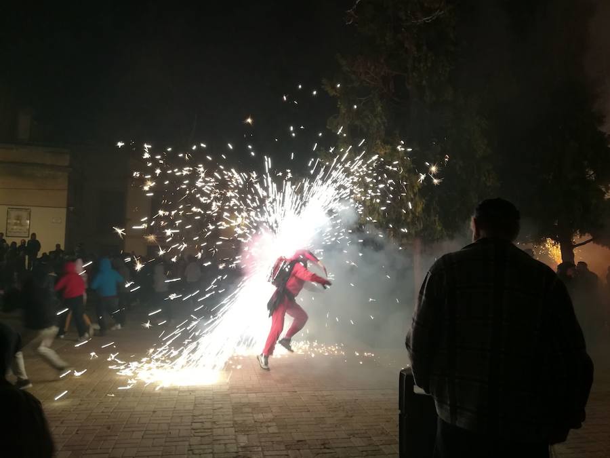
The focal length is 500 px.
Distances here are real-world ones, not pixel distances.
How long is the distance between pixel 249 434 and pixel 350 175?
6.63 meters

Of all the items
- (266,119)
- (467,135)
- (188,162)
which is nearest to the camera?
(467,135)

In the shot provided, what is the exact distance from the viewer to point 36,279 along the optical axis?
695cm

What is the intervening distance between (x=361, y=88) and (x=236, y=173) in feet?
29.1

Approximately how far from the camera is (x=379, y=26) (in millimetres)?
9562

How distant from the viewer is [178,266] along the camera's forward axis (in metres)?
14.9

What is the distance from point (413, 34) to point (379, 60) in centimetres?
83

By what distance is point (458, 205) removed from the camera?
9.53 metres

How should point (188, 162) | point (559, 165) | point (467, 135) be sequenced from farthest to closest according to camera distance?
point (188, 162) → point (559, 165) → point (467, 135)

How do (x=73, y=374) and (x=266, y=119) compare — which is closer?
(x=73, y=374)

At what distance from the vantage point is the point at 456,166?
941 cm

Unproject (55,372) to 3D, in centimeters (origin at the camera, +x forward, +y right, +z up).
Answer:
(759, -377, -216)

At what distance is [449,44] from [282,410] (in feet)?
23.3

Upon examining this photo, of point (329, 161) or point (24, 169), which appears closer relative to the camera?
point (329, 161)

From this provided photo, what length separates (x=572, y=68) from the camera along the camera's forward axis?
10.7 m

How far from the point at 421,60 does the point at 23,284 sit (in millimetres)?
7593

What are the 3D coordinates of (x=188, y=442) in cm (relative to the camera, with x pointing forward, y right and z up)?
(485, -113, -207)

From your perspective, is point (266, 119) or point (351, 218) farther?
point (266, 119)

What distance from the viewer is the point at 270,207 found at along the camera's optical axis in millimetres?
13758

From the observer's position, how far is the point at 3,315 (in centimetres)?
1353

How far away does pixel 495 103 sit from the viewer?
9883 mm

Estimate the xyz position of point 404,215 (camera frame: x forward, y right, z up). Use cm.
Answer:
(977, 195, 26)

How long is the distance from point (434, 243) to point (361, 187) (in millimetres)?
1929
